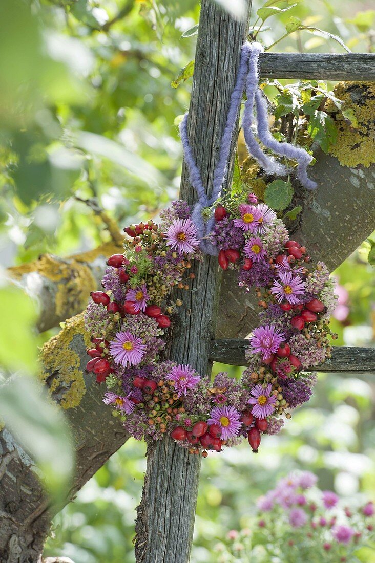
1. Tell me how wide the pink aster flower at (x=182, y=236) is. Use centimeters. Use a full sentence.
A gripper closing on the pink aster flower at (x=182, y=236) needs an opening of about 3.8 centimeters.
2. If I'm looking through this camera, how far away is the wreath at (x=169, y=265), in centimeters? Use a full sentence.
Measured from the camera, the wreath at (x=169, y=265) is 81.0 centimeters away.
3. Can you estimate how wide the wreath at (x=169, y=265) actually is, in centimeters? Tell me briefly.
The wreath at (x=169, y=265) has a width of 23.8 centimeters.
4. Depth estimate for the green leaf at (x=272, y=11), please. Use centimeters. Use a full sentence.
From where the picture was taken, the green leaf at (x=272, y=11) is about 84.4 centimeters away.
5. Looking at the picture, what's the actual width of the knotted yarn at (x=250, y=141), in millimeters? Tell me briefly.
In reality, the knotted yarn at (x=250, y=141) is 135 millimeters wide.
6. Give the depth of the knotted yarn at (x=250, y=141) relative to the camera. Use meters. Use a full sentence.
Looking through the camera, the knotted yarn at (x=250, y=141) is about 0.823 meters away.
